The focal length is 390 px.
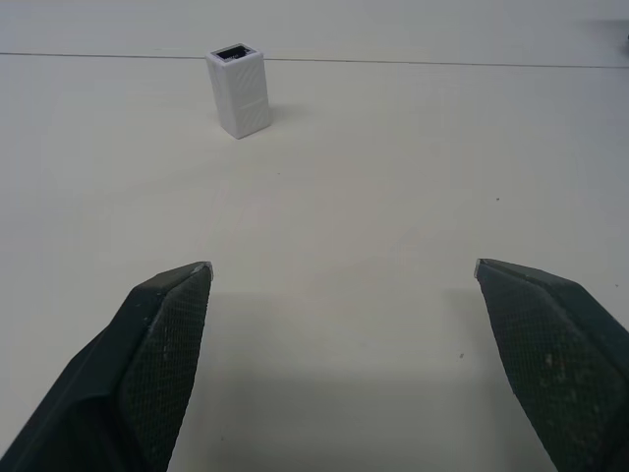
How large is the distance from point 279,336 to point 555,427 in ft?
0.206

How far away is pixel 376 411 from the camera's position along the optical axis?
0.303ft

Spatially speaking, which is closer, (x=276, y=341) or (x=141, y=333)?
(x=141, y=333)

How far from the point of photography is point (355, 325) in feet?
0.354

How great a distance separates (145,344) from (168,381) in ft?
0.038

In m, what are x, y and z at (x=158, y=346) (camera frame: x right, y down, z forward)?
(-0.027, 0.019, 0.068)

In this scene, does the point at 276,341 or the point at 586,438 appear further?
the point at 276,341

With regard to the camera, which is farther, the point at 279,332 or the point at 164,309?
the point at 279,332

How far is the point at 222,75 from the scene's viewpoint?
164 mm

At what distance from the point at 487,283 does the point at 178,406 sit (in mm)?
75

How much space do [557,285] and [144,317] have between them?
0.249 ft

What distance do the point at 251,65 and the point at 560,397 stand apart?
0.160 m

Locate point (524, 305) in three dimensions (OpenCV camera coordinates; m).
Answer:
(0.042, 0.014, 0.078)

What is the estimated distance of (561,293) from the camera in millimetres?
71

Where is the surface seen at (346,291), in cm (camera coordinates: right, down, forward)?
(0.9, 1.6, 11.5)

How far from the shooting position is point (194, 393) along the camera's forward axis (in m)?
0.082

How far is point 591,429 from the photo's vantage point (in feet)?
0.200

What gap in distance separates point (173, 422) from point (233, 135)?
13.9 cm

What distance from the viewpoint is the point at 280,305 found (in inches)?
4.33

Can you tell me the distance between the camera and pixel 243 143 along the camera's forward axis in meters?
0.182

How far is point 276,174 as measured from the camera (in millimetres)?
166
